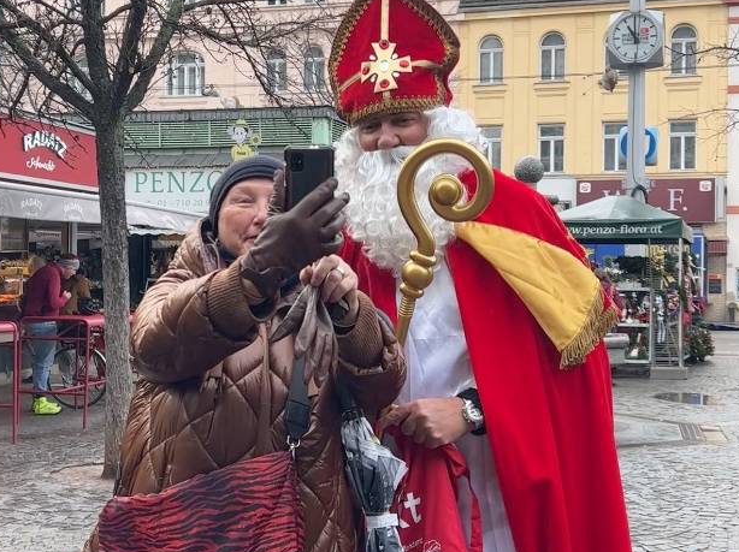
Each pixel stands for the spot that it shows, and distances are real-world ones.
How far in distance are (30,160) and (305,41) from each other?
20.1ft

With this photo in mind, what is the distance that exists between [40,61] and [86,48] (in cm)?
55

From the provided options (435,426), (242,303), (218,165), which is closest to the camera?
(242,303)

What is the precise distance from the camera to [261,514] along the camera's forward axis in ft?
5.69

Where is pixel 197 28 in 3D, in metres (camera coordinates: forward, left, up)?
(6.89, 1.22, 1.77)

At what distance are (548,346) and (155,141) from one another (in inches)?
886

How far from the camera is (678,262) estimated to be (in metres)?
14.7

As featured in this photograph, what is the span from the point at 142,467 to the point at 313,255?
23.4 inches

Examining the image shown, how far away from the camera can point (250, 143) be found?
2164 cm

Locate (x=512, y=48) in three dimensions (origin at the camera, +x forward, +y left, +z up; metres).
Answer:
(31.65, -4.62, 7.38)

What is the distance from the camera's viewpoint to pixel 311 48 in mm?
7737

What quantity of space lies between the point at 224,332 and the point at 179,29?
223 inches

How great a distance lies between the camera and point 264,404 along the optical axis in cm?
178

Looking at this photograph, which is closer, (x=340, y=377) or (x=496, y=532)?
(x=340, y=377)

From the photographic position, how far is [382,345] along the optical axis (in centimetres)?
178

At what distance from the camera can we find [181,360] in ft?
5.44

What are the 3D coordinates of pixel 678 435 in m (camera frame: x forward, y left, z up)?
(9.07, -2.84, -1.47)

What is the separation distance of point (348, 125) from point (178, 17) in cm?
457

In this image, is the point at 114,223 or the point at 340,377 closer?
the point at 340,377

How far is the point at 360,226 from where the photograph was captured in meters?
2.33

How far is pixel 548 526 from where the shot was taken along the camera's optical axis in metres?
2.20

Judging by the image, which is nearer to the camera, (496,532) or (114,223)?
(496,532)

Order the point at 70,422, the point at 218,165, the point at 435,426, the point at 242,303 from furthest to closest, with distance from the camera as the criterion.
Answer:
the point at 218,165 > the point at 70,422 > the point at 435,426 > the point at 242,303
